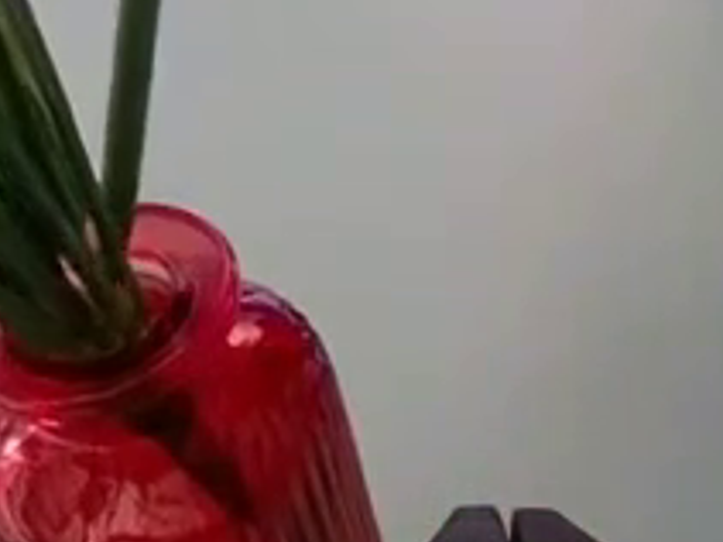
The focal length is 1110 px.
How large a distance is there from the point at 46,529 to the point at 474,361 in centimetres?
18.6

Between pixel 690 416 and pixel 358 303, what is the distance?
10.1 cm

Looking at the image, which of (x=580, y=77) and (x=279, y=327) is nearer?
(x=279, y=327)

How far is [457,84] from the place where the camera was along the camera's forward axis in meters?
0.403

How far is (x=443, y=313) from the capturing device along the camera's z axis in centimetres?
31.9

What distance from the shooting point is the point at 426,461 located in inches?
11.02

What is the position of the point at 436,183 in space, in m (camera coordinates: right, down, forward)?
(0.025, -0.028, 0.363)

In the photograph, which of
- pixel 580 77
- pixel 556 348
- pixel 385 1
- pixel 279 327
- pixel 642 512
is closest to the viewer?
pixel 279 327

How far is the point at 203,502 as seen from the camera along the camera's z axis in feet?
0.434

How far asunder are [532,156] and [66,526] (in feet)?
0.861

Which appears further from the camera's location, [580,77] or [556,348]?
[580,77]

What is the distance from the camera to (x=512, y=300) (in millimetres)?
319

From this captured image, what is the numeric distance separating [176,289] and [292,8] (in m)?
0.340

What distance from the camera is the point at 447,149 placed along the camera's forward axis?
0.376m

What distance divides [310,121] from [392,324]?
10.9 centimetres

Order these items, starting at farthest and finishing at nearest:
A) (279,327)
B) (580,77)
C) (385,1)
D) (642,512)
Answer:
(385,1) → (580,77) → (642,512) → (279,327)

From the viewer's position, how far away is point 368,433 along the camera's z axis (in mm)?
289

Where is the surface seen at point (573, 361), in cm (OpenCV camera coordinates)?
(5.8, 2.5, 29.8)

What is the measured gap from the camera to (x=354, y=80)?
0.414 meters

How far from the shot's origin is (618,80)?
0.392 meters

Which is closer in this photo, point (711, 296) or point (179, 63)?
point (711, 296)

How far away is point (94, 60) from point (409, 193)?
0.523ft

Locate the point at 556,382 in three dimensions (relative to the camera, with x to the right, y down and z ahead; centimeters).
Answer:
(5.2, 3.0, 29.4)
